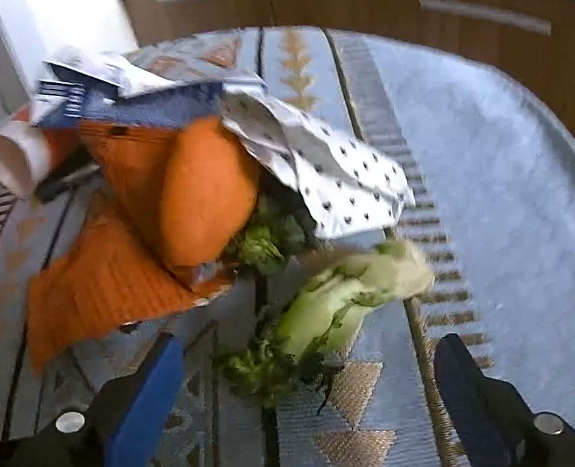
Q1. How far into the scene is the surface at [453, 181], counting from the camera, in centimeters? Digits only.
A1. 20.1

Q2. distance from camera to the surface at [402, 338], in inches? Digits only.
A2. 5.8

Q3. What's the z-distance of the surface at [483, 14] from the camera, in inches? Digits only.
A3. 13.1

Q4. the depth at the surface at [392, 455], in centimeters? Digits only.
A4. 12.0

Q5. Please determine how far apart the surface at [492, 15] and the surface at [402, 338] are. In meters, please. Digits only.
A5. 0.353

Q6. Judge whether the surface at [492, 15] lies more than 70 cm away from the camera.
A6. no

